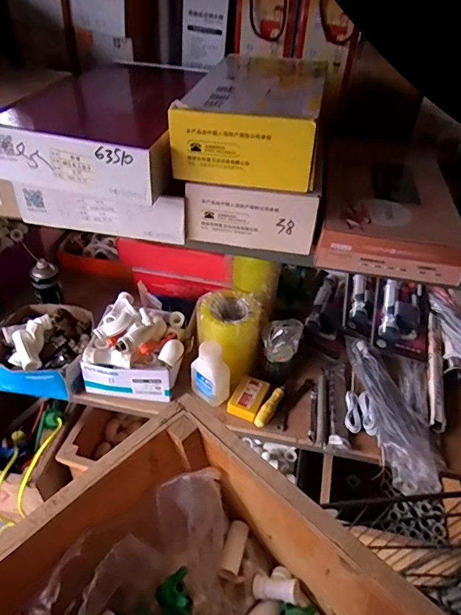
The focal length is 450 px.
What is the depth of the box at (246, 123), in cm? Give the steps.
Edge pixels: (167, 114), (320, 113)
Physical size ≈ 21.3 cm
Size in pixels = √((320 - 167)² + (114 - 113)²) = 153 px
Distance = focal length × physical size / size in pixels = 450 × 21.3 / 153 = 62.6 cm
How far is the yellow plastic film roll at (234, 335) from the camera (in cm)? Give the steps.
Edge pixels: (231, 290), (231, 390)
Physical size ≈ 22.8 cm
Size in pixels = 390 - 290 = 100 px
Distance = focal length × physical size / size in pixels = 450 × 22.8 / 100 = 102.6 cm
